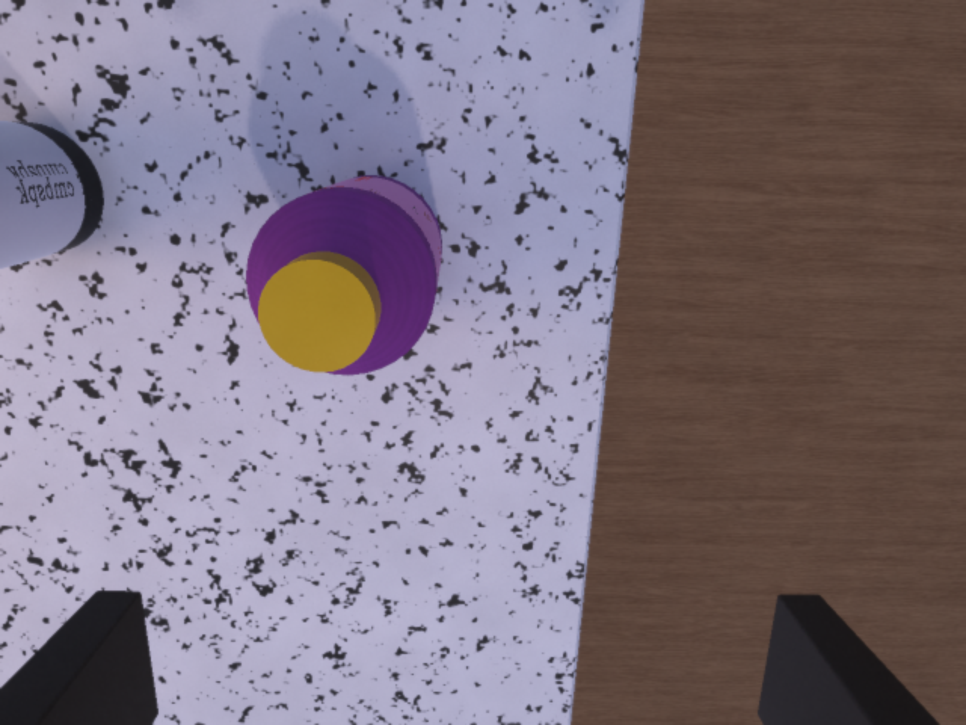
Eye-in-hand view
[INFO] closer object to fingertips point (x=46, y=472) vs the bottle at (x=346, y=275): bottle at (x=346, y=275)
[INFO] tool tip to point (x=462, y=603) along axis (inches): 8.5
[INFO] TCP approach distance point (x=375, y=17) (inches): 8.0
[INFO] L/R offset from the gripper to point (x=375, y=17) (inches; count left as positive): +1.4
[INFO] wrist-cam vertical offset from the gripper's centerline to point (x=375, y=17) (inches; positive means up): +5.0
